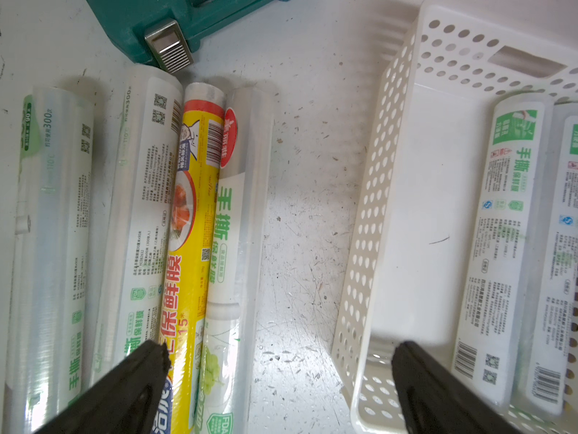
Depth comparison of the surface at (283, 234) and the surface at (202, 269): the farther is the surface at (283, 234).
